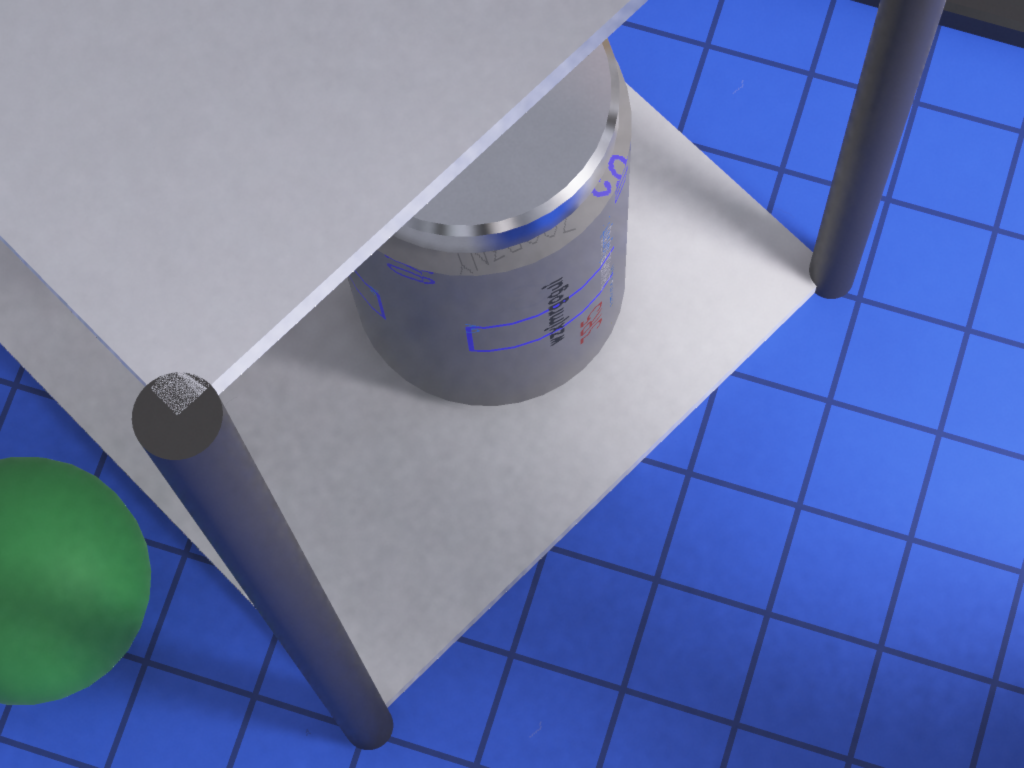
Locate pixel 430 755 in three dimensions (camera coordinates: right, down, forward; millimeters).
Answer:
(-23, 103, 631)

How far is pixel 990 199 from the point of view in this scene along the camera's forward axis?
0.673 m

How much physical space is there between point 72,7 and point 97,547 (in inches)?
10.12

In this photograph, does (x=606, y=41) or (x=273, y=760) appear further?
(x=273, y=760)

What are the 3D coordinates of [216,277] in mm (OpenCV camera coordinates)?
(-45, -16, 346)

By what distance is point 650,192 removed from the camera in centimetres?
67.1

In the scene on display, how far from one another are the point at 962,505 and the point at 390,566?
0.163m

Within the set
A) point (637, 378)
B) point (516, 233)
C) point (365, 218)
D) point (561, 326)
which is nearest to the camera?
point (365, 218)

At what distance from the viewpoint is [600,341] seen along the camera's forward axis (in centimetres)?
64.3

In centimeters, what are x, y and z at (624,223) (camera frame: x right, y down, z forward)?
(2.9, -4.2, 59.1)

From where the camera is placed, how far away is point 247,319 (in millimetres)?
344

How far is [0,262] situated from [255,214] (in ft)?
1.119

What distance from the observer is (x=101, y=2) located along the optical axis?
1.182 feet

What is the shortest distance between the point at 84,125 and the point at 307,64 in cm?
3.6

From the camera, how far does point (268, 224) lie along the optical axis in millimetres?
348

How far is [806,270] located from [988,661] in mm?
123

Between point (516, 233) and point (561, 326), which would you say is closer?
point (516, 233)

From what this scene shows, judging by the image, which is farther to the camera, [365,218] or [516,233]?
[516,233]

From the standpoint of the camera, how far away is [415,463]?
649 millimetres

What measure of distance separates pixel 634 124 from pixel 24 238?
35.1 cm

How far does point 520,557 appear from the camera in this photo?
0.640m

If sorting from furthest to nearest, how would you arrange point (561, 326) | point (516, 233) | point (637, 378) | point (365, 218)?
point (637, 378)
point (561, 326)
point (516, 233)
point (365, 218)

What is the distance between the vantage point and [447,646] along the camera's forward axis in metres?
0.636
